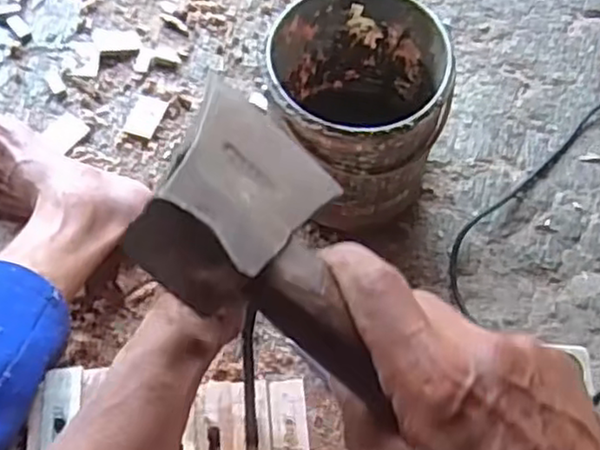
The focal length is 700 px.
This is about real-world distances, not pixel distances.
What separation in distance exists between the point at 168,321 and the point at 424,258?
1.449 feet

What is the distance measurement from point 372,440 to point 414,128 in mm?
398

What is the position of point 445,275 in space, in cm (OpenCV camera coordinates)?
(15.5, 5.4, 74.4)

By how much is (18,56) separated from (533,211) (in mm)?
644

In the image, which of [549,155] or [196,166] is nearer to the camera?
[196,166]

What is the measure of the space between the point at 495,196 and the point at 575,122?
15.3 centimetres

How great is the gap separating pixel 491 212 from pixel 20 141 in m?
0.51

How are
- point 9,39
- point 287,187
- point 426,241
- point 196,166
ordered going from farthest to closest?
point 9,39 > point 426,241 > point 287,187 > point 196,166

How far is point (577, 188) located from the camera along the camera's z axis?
0.80 m

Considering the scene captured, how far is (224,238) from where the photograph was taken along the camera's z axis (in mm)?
239

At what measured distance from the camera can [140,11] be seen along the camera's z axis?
91.5 centimetres

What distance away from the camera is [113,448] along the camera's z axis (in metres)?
0.31

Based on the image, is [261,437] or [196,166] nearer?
[196,166]

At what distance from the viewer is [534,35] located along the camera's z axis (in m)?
0.91

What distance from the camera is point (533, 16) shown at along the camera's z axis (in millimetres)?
929

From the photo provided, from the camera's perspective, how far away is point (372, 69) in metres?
0.78

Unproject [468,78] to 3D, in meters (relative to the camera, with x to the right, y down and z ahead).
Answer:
(0.211, -0.183, 0.877)

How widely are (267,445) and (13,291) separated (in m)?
0.23

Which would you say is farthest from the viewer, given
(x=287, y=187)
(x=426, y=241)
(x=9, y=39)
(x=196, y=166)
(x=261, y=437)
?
(x=9, y=39)

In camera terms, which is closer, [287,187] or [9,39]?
[287,187]

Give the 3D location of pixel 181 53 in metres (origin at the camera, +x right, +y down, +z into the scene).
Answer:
(-0.148, -0.215, 0.883)

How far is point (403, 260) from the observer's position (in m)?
0.76

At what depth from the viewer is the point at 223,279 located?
247 mm
